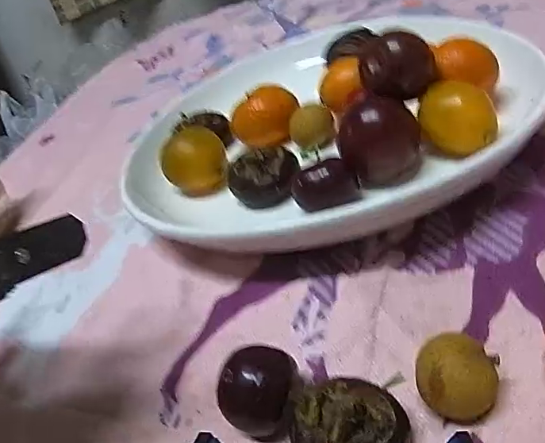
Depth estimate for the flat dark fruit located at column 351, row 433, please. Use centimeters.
approximately 12.4 cm
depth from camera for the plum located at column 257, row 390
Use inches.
approximately 5.6 in
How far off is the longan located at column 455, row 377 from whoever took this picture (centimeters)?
approximately 12.5 cm
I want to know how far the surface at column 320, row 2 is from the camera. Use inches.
approximately 23.6 in
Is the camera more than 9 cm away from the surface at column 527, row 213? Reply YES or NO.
YES
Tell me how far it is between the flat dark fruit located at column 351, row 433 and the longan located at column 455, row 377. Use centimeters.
approximately 3.4 cm
